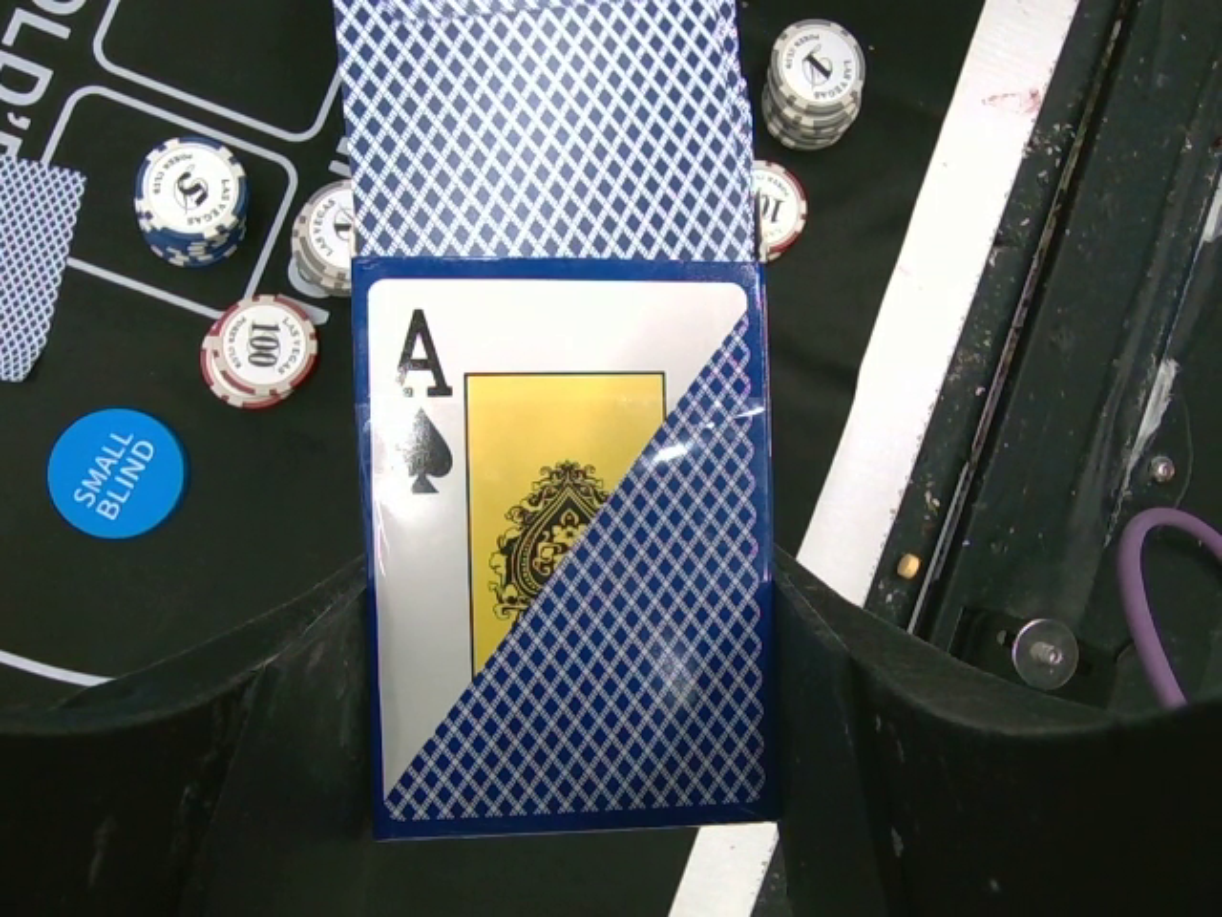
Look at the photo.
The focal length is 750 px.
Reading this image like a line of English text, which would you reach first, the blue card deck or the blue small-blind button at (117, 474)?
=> the blue small-blind button
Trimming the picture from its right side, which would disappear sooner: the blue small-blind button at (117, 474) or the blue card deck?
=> the blue card deck
